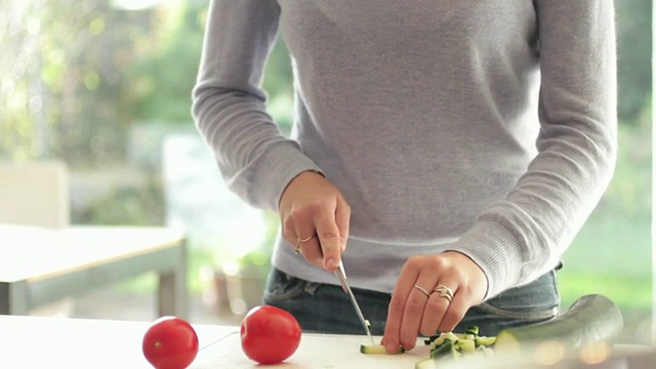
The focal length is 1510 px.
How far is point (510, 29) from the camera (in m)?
1.92
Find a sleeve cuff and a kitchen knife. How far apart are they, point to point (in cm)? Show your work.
Sleeve cuff: pixel (493, 254), depth ≈ 173.1 cm
Kitchen knife: pixel (353, 299), depth ≈ 182.9 cm
Gap in the image plane ≈ 17.0 cm
Depth gap = 182.9 - 173.1 = 9.8 cm
Straight-line distance = √(gap in the image plane² + depth gap²) = √(17.0² + 9.8²) = 19.6 cm
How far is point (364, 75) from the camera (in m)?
1.98
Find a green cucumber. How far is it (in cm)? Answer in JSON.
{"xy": [570, 326], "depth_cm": 155.3}
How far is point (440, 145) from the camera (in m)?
1.95
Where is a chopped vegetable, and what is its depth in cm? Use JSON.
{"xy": [377, 350], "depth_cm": 172.9}
